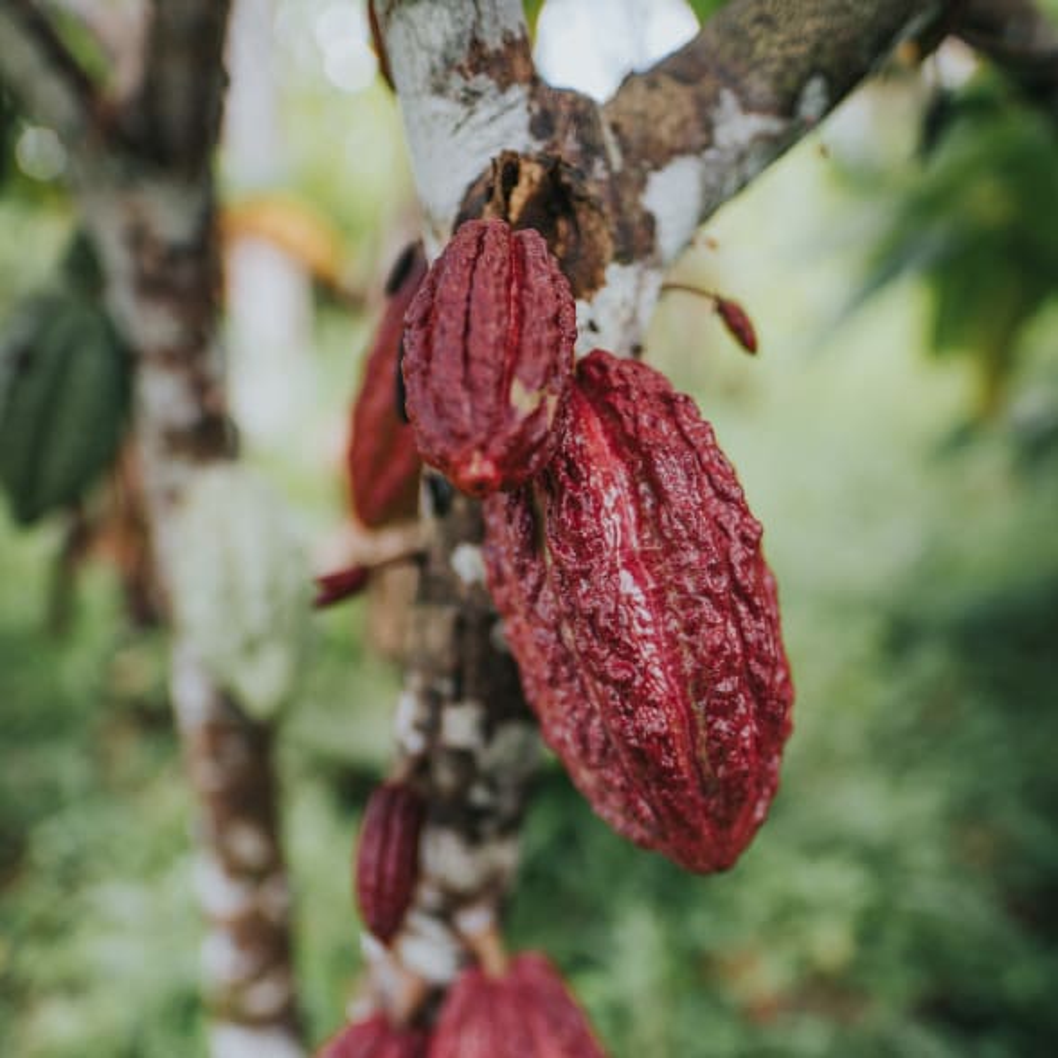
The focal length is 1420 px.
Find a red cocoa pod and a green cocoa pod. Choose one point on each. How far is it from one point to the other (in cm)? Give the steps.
Red cocoa pod: at (646, 618), depth ≈ 52.4 cm
Green cocoa pod: at (242, 587), depth ≈ 82.4 cm
Difference across the image ≈ 21.0 cm
Depth difference = 82.4 - 52.4 = 30.0 cm
Total distance = √(difference across the image² + depth difference²) = √(21.0² + 30.0²) = 36.6 cm
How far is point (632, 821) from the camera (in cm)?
55.4
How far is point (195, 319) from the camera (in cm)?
88.6
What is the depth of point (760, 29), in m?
0.569
